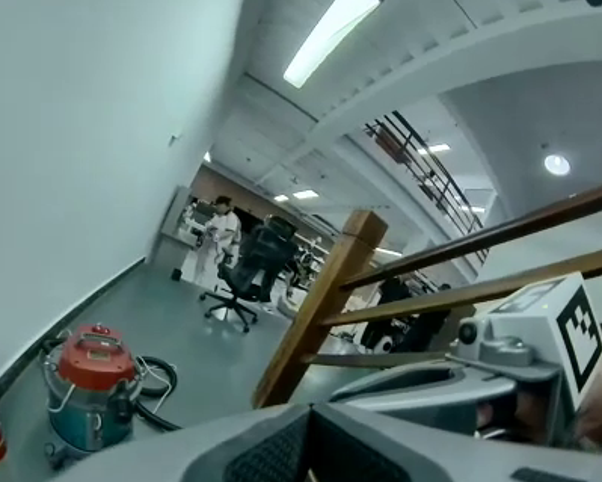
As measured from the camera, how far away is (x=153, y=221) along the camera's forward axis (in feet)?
7.24

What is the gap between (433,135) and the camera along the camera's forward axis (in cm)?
386.3

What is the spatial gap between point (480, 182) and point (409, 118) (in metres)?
2.17

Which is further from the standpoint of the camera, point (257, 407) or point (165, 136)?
point (165, 136)

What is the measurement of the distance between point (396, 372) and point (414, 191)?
3.86 meters

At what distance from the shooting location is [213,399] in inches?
40.33

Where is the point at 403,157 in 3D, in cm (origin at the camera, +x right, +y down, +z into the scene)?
(167.9, -143.9, 366.2)

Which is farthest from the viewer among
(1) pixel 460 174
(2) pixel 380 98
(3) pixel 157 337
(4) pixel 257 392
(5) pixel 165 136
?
(1) pixel 460 174

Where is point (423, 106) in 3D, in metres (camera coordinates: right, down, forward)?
(2.001, -2.359, 3.488)

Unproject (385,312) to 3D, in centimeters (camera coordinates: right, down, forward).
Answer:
(31.7, 25.6, 78.8)

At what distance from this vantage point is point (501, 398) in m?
0.07

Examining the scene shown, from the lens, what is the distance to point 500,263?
168.3 centimetres

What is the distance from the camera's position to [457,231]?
4.09 meters

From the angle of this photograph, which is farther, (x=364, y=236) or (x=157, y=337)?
(x=157, y=337)

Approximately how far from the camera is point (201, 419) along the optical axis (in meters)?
0.84

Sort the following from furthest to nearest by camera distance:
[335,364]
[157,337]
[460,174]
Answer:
1. [460,174]
2. [157,337]
3. [335,364]

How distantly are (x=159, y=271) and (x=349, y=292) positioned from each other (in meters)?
2.38

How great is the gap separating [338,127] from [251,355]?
98.52 inches

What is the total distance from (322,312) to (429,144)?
14.448ft

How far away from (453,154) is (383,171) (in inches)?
78.57

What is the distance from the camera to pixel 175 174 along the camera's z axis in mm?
2321

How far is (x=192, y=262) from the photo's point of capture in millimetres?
2878

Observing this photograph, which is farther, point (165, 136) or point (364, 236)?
point (165, 136)
